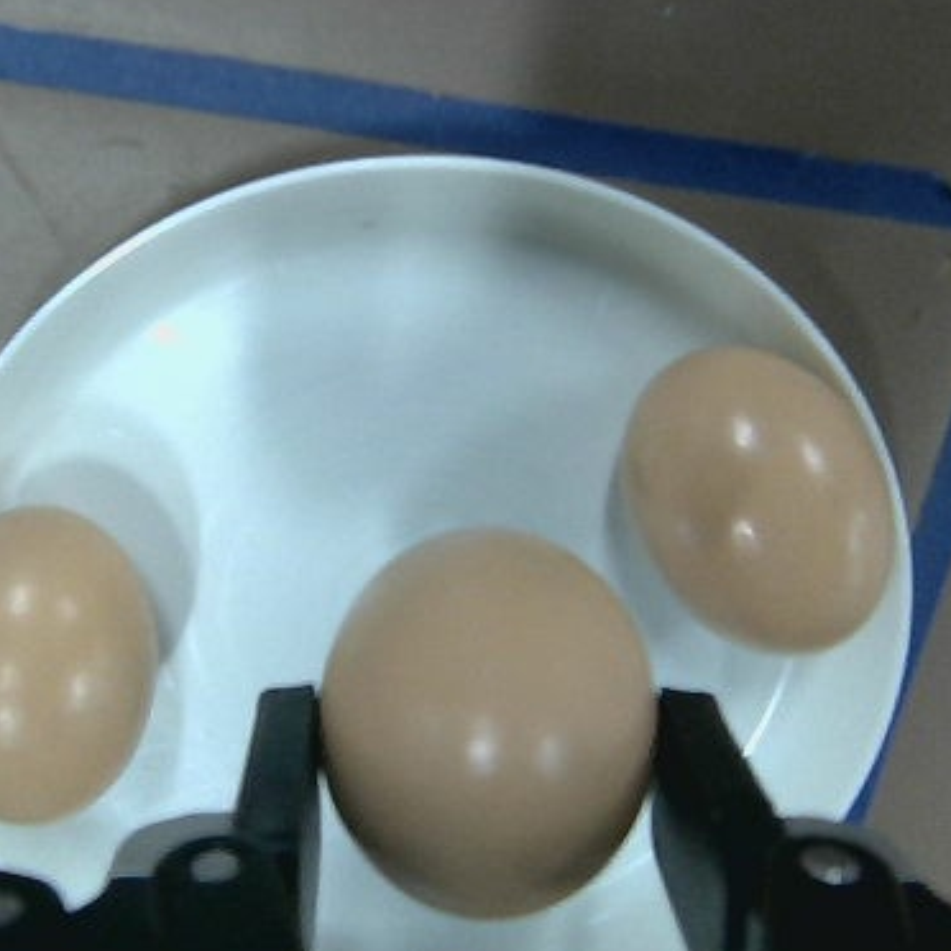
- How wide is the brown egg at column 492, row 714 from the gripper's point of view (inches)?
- Around 1.5 inches.
